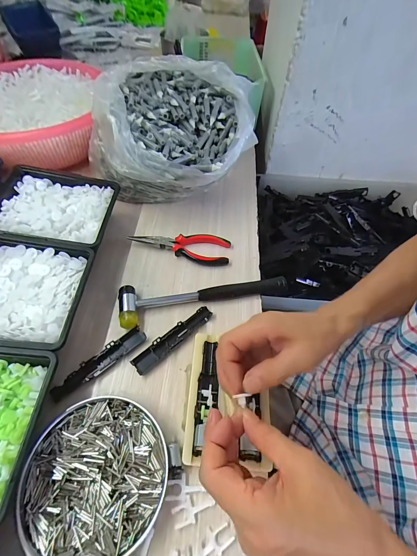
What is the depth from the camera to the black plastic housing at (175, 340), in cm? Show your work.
Edges: (136, 369), (208, 308)
True size across the line of sight ~ 12.3 cm
Size in pixels = sqrt((208 - 136)**2 + (369 - 308)**2) = 94 px
Focal length ~ 280 px
Distance from the camera = focal length * true size / size in pixels = 280 * 12.3 / 94 = 36.6 cm
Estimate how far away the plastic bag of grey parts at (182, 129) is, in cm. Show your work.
Edges: (91, 137), (256, 137)
True size across the line of sight ~ 28.0 cm
Size in pixels = 256 - 91 = 165 px
Distance from the camera = focal length * true size / size in pixels = 280 * 28.0 / 165 = 47.5 cm
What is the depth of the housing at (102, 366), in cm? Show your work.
Edges: (51, 397), (142, 331)
True size across the line of sight ~ 13.9 cm
Size in pixels = sqrt((142 - 51)**2 + (397 - 331)**2) = 112 px
Distance from the camera = focal length * true size / size in pixels = 280 * 13.9 / 112 = 34.8 cm
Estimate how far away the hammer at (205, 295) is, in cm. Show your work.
Edges: (118, 297), (286, 287)
True size across the line of sight ~ 24.1 cm
Size in pixels = sqrt((286 - 118)**2 + (297 - 287)**2) = 168 px
Distance from the camera = focal length * true size / size in pixels = 280 * 24.1 / 168 = 40.2 cm
